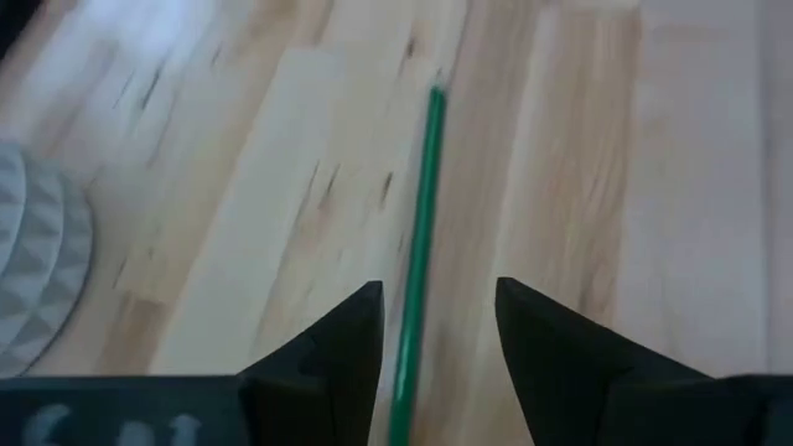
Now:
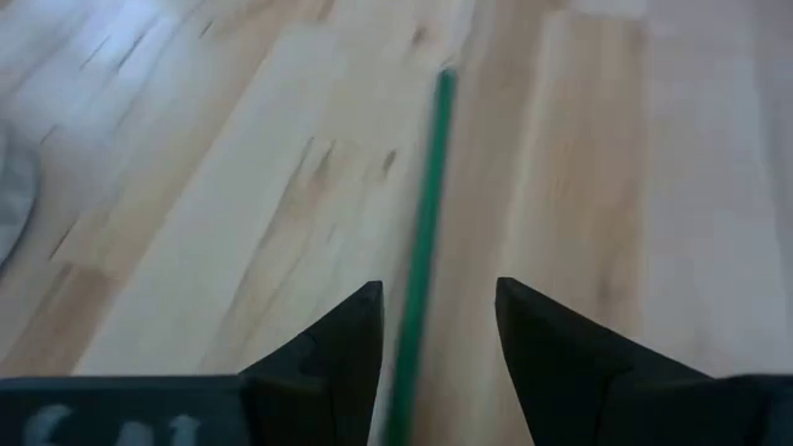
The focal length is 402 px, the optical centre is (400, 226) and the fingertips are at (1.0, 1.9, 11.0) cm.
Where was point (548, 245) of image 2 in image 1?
[535, 255]
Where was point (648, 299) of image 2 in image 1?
[629, 304]
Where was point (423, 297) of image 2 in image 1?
[422, 306]
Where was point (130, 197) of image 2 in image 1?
[170, 230]
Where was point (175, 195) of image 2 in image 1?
[206, 226]
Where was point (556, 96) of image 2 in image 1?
[546, 102]
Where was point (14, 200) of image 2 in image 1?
[77, 243]
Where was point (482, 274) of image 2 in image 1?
[474, 286]
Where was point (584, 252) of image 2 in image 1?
[569, 260]
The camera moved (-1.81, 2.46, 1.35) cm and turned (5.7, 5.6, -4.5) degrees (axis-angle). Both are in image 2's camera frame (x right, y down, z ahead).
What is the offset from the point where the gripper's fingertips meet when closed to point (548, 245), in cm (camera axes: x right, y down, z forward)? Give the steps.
Same point in image 1: (535, 255)
Lens distortion: small
Corrected for the turn = (535, 255) rotated by (-5.7, -5.6, 4.5) degrees = (490, 303)
Shift in x = 490 - 548 = -58 px
Pixels from centre = 490 - 400 = 90 px
Depth = (focal length * move right - pixels from centre * move ahead) / shift = (402 * (-1.81) - 90 * 1.35) / (-58) = (-727.62 - 121.5) / (-58) = -849.12 / (-58) = 14.6 cm
Right of the camera = (x - centre x) * depth / focal length = (548 - 400) * 14.6 / 402 = 5.4 cm
Down from the camera = (y - centre y) * depth / focal length = (245 - 226) * 14.6 / 402 = 0.7 cm
Offset = (right, down, depth) - fingertips = (5.4, 0.7, 14.6) - (1.0, 1.9, 11.0) = (4.4, -1.2, 3.6) cm
Is that point where the fingertips would close? no
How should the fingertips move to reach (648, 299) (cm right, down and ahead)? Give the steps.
Same point in image 1: (629, 304)
Lens distortion: small
Corrected for the turn = (629, 304) rotated by (-5.7, -5.6, 4.5) degrees = (577, 358)
Shift in x = 577 - 648 = -71 px
Pixels from centre = 577 - 400 = 177 px
Depth = (focal length * move right - pixels from centre * move ahead) / shift = (402 * (-1.81) - 177 * 1.35) / (-71) = (-727.62 - 238.95) / (-71) = -966.57 / (-71) = 13.6 cm
Right of the camera = (x - centre x) * depth / focal length = (648 - 400) * 13.6 / 402 = 8.4 cm
Down from the camera = (y - centre y) * depth / focal length = (299 - 226) * 13.6 / 402 = 2.5 cm
Offset = (right, down, depth) - fingertips = (8.4, 2.5, 13.6) - (1.0, 1.9, 11.0) = (7.4, 0.6, 2.6) cm
Is that point where the fingertips would close? no
